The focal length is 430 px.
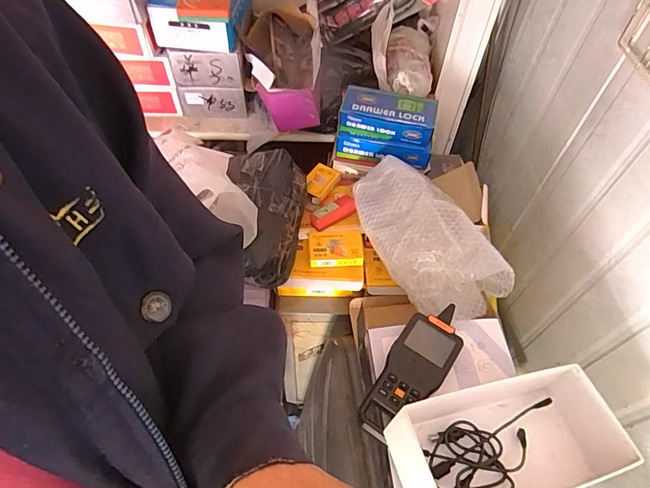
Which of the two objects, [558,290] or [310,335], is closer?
[558,290]

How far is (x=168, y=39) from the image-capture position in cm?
77.2

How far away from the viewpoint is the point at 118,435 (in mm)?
212

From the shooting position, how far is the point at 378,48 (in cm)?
85.8

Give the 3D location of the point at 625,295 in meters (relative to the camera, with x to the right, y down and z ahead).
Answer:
(0.419, 0.072, 0.602)

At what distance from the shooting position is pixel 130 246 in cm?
24.5

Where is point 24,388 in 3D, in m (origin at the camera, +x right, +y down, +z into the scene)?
(-0.120, 0.058, 0.172)

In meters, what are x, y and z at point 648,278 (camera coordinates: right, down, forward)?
(0.419, 0.044, 0.559)

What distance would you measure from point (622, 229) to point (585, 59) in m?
0.285

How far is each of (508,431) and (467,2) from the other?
28.85 inches

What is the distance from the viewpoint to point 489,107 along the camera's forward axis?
3.361ft

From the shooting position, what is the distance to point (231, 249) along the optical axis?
37.5cm

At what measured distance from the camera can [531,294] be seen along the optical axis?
2.777ft

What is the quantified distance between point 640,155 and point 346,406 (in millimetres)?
538

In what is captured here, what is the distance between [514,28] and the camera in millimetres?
921

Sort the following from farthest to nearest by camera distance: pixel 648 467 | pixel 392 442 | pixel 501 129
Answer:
pixel 501 129 → pixel 648 467 → pixel 392 442

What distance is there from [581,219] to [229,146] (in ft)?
2.335

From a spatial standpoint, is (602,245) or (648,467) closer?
(648,467)

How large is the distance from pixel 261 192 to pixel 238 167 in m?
0.074

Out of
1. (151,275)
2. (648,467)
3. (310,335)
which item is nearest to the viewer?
(151,275)

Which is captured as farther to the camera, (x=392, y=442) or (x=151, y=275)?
(x=392, y=442)

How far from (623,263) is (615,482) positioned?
312 millimetres

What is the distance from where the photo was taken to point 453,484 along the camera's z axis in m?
0.489
